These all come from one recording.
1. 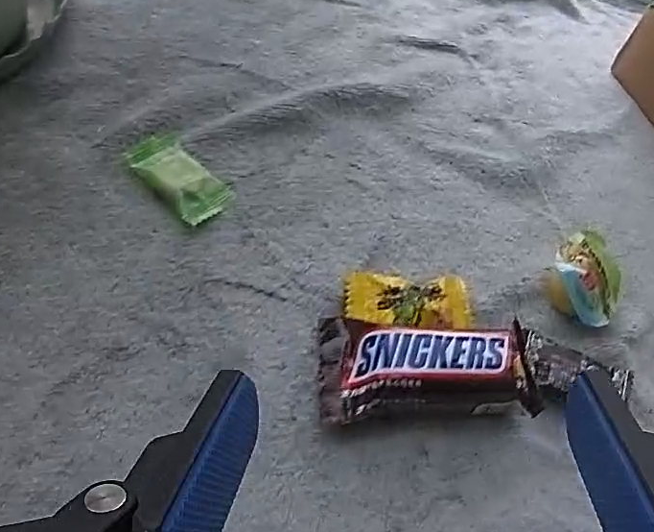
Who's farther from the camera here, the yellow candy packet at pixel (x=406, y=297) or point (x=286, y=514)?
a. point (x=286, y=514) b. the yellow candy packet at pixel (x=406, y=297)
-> b
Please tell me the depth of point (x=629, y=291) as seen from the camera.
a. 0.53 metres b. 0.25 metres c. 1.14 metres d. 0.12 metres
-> b
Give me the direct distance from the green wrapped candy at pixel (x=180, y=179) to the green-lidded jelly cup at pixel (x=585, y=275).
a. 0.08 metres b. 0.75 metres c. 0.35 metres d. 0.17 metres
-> d
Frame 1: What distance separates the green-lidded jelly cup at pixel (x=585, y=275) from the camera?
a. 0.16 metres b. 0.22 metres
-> b
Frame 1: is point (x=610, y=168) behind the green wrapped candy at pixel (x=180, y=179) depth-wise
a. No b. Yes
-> b
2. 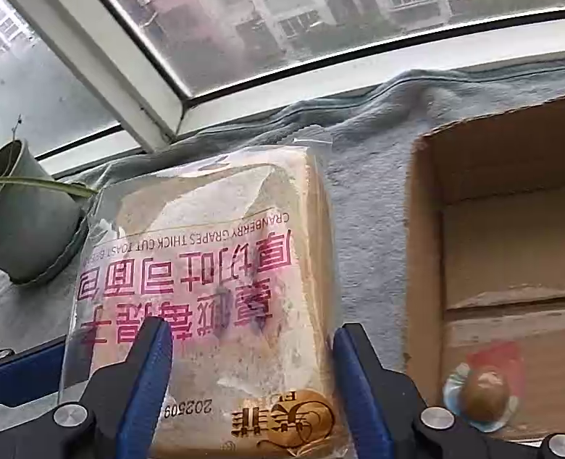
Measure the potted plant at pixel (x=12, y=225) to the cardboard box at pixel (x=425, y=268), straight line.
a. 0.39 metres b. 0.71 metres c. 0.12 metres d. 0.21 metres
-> a
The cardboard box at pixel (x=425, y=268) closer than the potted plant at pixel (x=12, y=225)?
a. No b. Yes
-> b
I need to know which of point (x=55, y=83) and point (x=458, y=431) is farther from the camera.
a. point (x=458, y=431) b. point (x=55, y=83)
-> b
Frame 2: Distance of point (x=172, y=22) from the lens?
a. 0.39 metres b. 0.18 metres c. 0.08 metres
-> a
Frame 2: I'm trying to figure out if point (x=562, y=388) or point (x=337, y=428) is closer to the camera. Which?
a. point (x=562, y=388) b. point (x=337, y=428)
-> b
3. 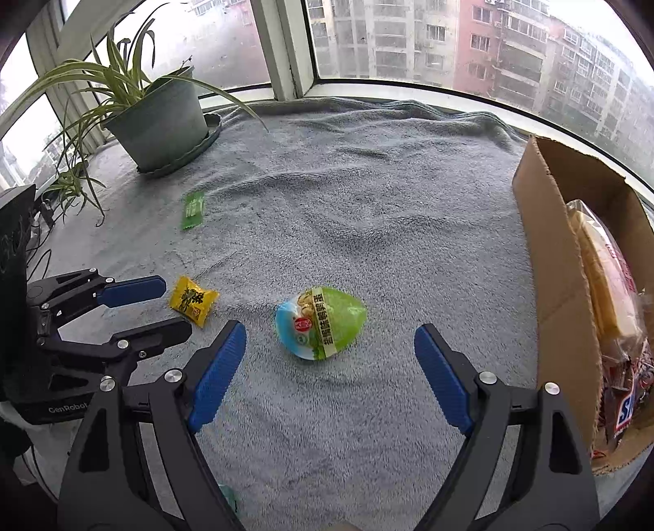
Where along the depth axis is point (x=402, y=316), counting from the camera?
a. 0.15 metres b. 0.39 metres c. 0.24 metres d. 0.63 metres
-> a
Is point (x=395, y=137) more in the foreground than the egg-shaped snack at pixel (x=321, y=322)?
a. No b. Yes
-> a
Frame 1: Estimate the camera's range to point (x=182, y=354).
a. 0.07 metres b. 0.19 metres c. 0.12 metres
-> b
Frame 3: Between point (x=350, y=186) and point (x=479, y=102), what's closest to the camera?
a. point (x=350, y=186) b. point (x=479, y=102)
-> a
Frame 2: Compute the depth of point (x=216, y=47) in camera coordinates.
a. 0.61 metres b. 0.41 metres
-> b
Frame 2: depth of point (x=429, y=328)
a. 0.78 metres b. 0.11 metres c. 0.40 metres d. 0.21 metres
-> d
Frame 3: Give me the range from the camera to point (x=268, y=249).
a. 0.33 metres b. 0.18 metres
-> b
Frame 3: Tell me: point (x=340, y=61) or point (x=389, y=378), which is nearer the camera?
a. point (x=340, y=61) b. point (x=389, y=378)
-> b
